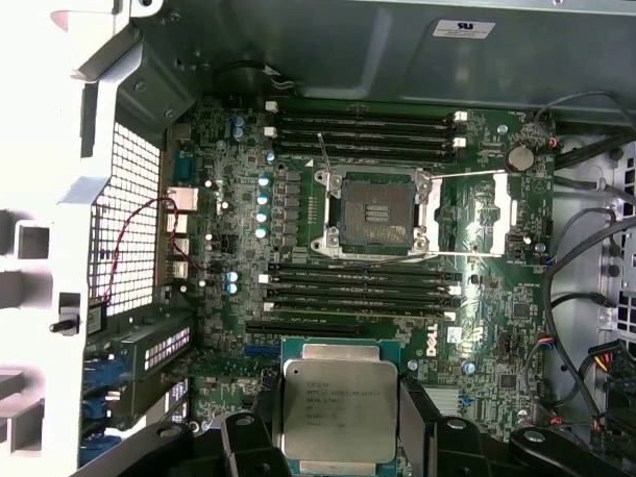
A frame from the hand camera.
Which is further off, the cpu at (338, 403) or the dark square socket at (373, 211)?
It would be the dark square socket.
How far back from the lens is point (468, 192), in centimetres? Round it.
Its depth is about 34 cm.
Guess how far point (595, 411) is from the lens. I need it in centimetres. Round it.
About 31 cm from the camera.
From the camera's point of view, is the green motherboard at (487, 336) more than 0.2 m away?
Yes
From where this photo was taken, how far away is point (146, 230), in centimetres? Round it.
Roughly 28 cm.
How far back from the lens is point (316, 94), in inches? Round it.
The camera is 13 in from point (316, 94).
